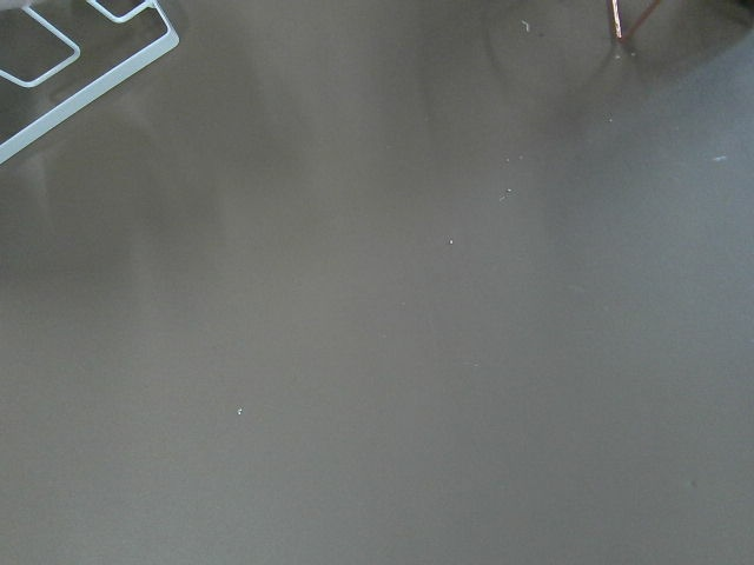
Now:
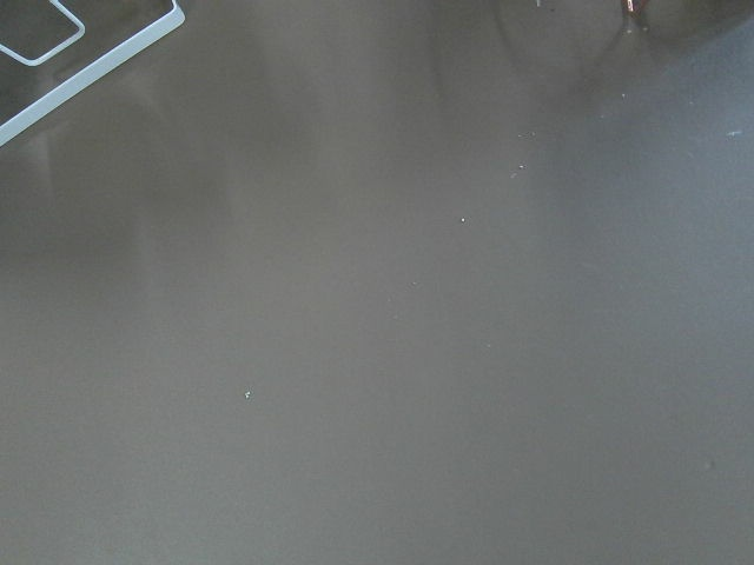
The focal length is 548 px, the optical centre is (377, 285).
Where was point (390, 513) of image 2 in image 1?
[378, 528]
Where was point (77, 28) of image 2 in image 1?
[72, 51]
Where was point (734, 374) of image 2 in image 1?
[715, 396]
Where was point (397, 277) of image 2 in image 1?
[387, 297]
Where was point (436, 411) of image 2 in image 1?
[423, 429]
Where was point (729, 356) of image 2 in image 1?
[711, 378]
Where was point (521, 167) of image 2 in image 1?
[509, 191]
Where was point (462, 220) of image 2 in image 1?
[450, 242]
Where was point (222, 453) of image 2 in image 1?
[214, 468]
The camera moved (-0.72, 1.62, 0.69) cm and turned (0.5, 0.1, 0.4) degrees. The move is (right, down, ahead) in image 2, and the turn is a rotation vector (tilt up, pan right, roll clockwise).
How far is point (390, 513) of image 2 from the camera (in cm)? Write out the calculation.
In image 1: (378, 528)
Lens distortion: small
With the camera's turn undone = (378, 528) rotated by (-0.5, -0.1, -0.4) degrees = (379, 534)
Parallax in y = 534 - 513 = 21 px
Pixels from centre = 534 - 285 = 249 px
Depth = (focal length · move down - pixels from centre · move ahead) / parallax = (548 · 1.62 - 249 · 0.69) / 21 = (887.76 - 171.81) / 21 = 715.95 / 21 = 34.1 cm
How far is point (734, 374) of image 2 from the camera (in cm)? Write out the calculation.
In image 1: (715, 396)
Lens distortion: small
With the camera's turn undone = (715, 396) rotated by (-0.5, -0.1, -0.4) degrees = (715, 399)
Parallax in y = 399 - 374 = 25 px
Pixels from centre = 399 - 285 = 114 px
Depth = (focal length · move down - pixels from centre · move ahead) / parallax = (548 · 1.62 - 114 · 0.69) / 25 = (887.76 - 78.66) / 25 = 809.1 / 25 = 32.4 cm
